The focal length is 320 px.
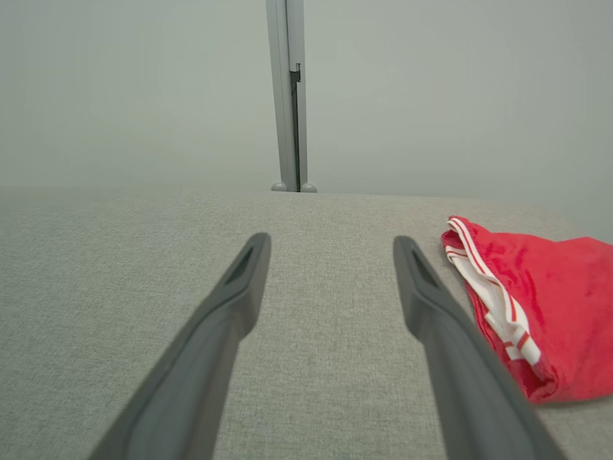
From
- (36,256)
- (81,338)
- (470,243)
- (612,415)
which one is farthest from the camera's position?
(36,256)

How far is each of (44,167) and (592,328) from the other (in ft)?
3.634

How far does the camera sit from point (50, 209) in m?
0.419

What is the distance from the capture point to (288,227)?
13.99 inches

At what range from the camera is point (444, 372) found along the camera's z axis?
6.5 cm

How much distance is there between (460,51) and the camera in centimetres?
54.1

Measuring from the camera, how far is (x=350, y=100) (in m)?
0.626

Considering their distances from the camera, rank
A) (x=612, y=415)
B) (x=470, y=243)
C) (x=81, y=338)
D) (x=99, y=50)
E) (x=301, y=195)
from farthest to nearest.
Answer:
(x=99, y=50) > (x=301, y=195) > (x=470, y=243) > (x=81, y=338) > (x=612, y=415)

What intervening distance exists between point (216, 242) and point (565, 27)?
675 mm

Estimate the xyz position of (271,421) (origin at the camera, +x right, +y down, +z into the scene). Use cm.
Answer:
(-2.1, 11.2, 18.4)

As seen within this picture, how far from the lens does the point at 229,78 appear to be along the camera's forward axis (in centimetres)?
64.3

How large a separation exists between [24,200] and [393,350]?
530 mm

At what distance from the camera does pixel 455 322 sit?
7.0cm

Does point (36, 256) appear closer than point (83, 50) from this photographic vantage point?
Yes

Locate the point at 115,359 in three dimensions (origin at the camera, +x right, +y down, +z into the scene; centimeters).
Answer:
(-13.0, 8.8, 22.2)

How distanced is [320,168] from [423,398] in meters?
0.588

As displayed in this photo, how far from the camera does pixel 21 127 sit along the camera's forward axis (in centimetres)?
78.6

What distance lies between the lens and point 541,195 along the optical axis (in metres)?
0.654

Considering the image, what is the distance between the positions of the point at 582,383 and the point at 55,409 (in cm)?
31.8

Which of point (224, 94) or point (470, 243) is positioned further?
point (224, 94)

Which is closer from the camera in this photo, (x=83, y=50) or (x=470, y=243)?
(x=470, y=243)

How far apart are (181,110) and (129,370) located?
61.5 cm

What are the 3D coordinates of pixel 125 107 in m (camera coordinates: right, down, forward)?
(-0.398, -0.270, 0.714)
